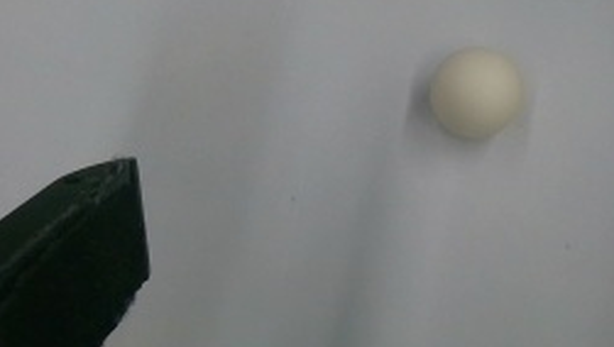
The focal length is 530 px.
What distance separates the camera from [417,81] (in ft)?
0.853

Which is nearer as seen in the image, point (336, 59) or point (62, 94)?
point (336, 59)

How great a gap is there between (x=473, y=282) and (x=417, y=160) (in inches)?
2.44

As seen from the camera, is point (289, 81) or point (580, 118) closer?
point (580, 118)

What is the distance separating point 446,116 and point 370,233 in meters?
0.066

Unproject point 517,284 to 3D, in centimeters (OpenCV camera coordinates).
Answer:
(9.4, 5.0, 23.3)

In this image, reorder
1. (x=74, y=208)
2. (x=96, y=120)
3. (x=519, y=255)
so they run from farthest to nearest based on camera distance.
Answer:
1. (x=96, y=120)
2. (x=519, y=255)
3. (x=74, y=208)

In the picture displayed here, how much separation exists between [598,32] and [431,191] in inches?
4.52

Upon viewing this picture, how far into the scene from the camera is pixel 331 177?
0.260m

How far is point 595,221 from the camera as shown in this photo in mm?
230

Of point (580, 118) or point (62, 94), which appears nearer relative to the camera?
point (580, 118)

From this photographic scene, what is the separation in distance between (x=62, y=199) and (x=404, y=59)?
0.696 feet

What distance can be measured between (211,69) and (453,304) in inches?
6.66

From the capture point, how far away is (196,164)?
27.5cm

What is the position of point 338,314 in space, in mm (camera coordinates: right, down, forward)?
(15, 64, 247)

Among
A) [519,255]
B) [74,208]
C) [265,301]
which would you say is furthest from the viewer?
[265,301]

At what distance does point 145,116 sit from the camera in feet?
0.940

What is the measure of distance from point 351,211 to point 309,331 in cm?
5.8

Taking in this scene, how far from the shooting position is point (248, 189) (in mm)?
267

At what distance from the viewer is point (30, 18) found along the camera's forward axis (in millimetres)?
313

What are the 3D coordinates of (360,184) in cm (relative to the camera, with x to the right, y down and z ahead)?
(2.6, 0.5, 25.6)

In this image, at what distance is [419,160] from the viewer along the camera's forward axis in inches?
9.93

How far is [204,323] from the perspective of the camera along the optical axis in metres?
0.259
